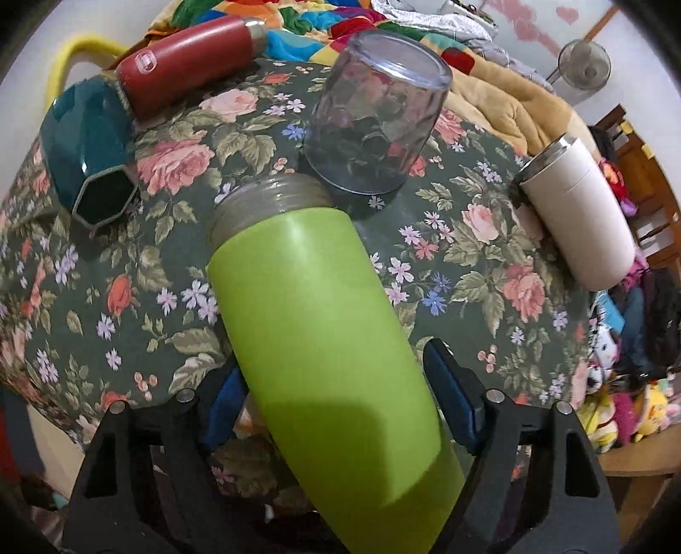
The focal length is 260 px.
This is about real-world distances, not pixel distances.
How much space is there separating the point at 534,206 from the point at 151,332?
313 millimetres

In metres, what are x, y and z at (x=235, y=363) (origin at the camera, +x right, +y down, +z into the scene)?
(-0.039, 0.033, 0.087)

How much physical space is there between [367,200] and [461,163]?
0.104 m

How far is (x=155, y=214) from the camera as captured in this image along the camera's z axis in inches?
4.94

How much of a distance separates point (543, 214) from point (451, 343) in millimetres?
159

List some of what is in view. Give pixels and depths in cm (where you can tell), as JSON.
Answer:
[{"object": "teal hexagonal cup", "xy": [85, 145]}, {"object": "clear glass", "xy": [375, 115]}, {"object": "red bottle", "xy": [187, 64]}, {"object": "lime green cup", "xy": [328, 354], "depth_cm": 6.9}, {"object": "white tumbler", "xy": [579, 213]}]

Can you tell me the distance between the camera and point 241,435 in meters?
0.107

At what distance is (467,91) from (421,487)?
624mm

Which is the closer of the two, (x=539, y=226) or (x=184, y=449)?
(x=184, y=449)

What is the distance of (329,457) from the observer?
6.3 centimetres

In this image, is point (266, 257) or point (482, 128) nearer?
point (266, 257)

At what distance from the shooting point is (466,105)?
39.5 cm

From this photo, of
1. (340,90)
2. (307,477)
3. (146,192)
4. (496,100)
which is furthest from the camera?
(496,100)

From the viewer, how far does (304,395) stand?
0.067m

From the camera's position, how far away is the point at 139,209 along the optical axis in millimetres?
124

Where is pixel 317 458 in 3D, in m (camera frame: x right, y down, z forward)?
(-0.007, 0.055, 0.064)

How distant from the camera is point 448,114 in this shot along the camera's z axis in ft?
0.682

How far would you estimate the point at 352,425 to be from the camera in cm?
6.4
